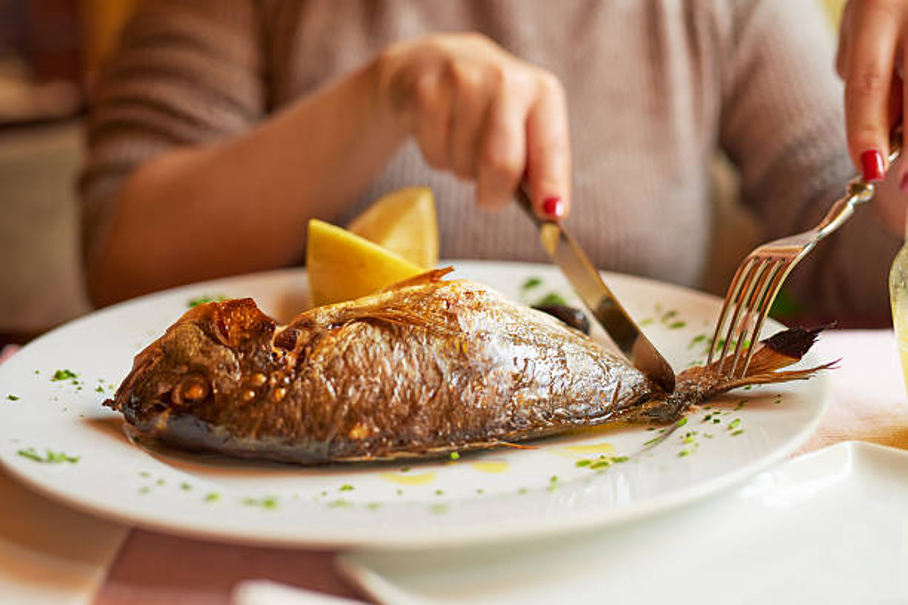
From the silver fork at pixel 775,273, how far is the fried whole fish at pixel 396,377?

13 cm

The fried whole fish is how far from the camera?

40 cm

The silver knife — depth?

49 cm

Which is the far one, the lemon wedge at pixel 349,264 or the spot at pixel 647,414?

the lemon wedge at pixel 349,264

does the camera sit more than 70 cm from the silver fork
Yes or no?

no

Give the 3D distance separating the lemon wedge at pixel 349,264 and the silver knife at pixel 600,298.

10 cm

